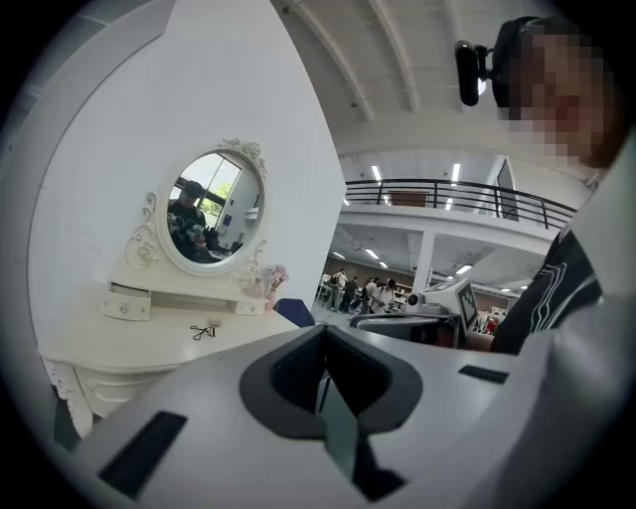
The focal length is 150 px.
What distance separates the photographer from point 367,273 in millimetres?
5225

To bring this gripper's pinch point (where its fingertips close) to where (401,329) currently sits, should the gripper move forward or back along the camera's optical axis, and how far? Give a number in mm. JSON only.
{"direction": "forward", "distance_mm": 22}

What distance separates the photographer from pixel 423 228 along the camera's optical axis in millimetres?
2573

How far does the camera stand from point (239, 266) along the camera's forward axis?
0.760 metres

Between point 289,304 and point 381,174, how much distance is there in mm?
4920

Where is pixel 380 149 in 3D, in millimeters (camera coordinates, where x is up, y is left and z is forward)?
(3085, -1777, 3738)

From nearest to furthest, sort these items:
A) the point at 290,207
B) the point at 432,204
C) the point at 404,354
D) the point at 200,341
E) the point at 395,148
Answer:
the point at 404,354 → the point at 200,341 → the point at 290,207 → the point at 432,204 → the point at 395,148

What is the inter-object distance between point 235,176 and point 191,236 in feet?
1.239

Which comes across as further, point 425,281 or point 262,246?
point 425,281

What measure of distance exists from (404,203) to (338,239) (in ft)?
7.356

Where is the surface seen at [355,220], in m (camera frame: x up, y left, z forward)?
(0.794, -0.832, 3.429)

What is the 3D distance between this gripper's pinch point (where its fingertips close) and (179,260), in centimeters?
73.0

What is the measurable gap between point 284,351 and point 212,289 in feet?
2.509

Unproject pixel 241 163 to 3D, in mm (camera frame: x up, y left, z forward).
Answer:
(484, 416, 679)

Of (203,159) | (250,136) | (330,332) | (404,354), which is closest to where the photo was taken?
(404,354)

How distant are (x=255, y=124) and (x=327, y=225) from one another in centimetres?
96.8

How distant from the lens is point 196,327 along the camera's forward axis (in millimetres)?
422

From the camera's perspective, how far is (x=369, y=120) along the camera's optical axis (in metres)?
3.400

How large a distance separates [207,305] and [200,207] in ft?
1.574

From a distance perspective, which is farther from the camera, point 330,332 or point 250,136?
point 250,136

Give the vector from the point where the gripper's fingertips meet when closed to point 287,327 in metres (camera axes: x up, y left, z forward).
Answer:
(-0.339, 0.179, 0.634)

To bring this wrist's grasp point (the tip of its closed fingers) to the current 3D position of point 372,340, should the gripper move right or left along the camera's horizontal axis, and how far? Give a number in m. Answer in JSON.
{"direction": "right", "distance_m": 0.023}

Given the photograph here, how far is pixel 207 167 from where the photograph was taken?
559 millimetres

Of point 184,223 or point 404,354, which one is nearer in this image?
point 404,354

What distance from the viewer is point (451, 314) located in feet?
0.476

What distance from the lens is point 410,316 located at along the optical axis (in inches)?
7.18

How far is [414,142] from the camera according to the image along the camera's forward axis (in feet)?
10.497
